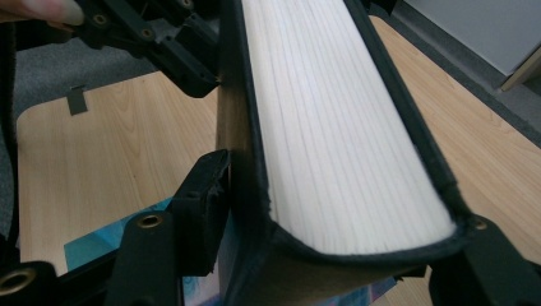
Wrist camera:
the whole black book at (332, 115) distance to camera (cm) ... 7.4
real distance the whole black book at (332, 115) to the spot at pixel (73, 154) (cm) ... 35.7
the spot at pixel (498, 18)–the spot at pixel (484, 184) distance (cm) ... 129.4
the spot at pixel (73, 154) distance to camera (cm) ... 32.8
